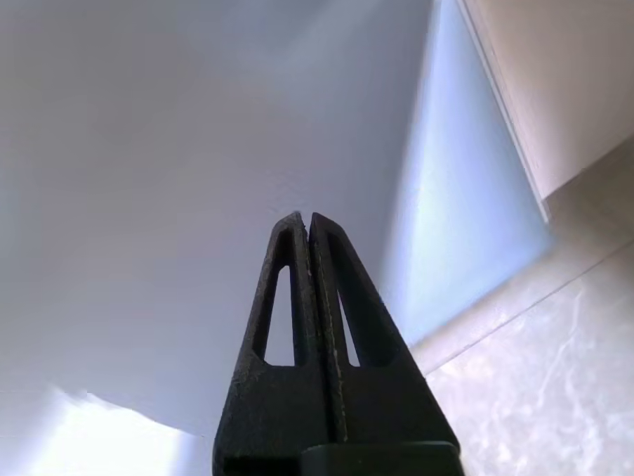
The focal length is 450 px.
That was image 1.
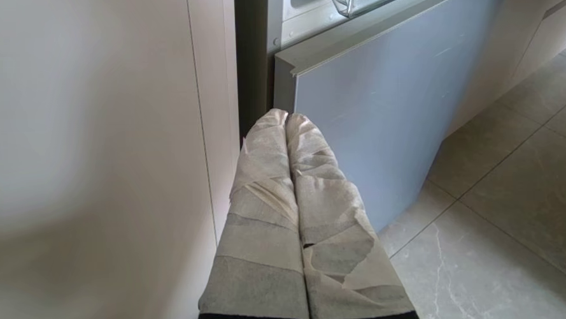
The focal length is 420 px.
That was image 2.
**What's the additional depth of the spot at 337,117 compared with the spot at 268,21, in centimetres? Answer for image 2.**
13.9 centimeters farther.

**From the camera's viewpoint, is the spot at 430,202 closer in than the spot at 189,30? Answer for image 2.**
No.

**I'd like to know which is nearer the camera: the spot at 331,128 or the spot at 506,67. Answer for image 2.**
That's the spot at 331,128.

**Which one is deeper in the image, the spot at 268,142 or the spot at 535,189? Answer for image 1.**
The spot at 535,189 is deeper.

